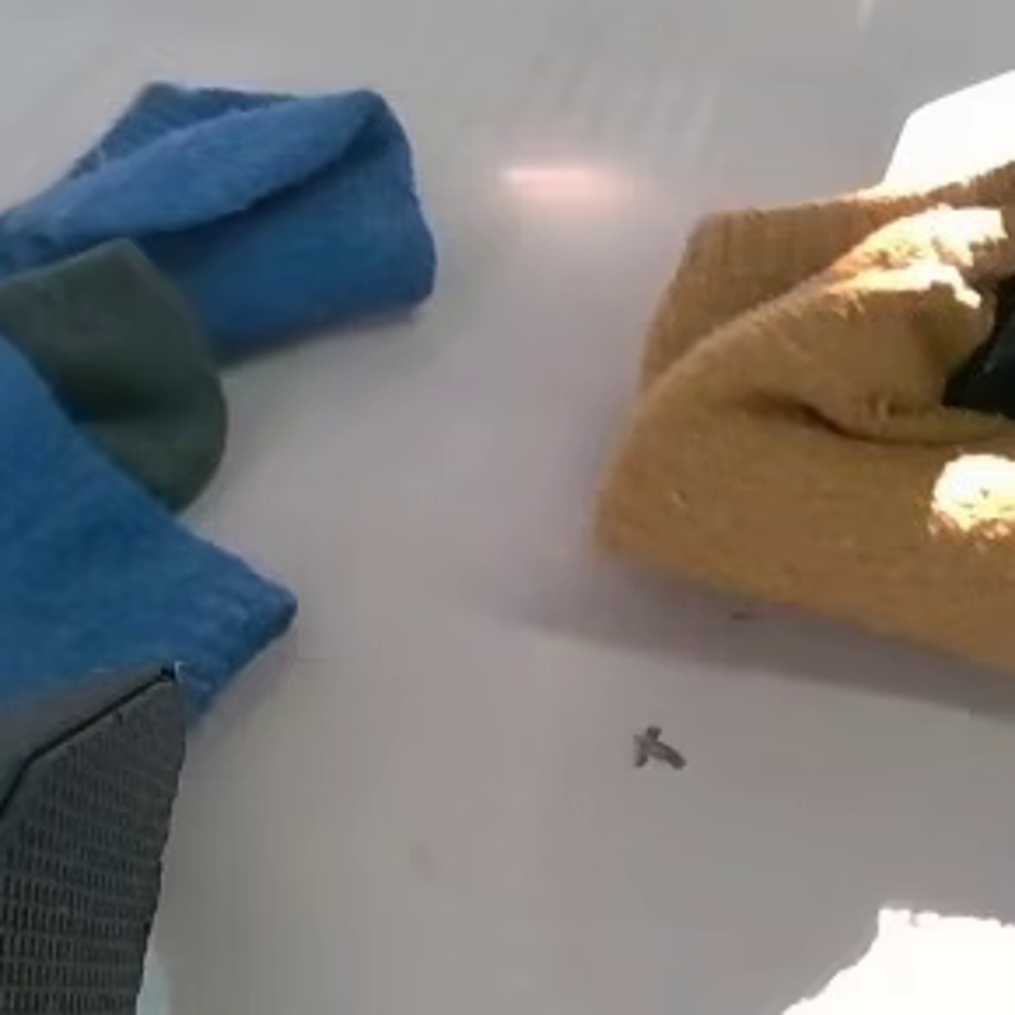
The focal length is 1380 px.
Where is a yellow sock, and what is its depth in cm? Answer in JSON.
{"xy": [890, 432], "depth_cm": 21.6}
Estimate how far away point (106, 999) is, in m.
0.085
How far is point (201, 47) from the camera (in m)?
0.364
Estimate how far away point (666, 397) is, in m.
0.222
